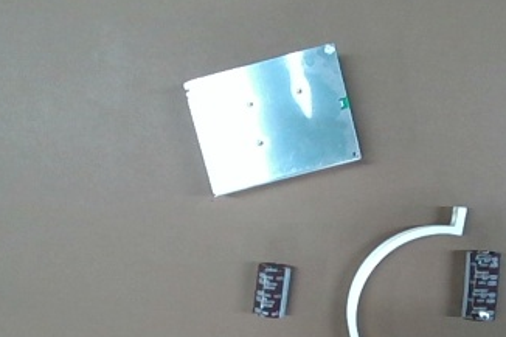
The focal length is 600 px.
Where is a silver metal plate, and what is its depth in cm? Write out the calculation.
Pixel: (270, 118)
Edge pixels: (199, 138), (348, 100)
Size in the image = √((348 − 199)² + (138 − 100)²) = 154 px
Real size ≈ 12.9 cm
Depth = focal length × real size ÷ size in the image = 600 × 12.9 ÷ 154 = 50.3 cm
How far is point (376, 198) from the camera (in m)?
0.55
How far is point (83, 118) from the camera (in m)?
0.55
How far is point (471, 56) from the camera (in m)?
0.53
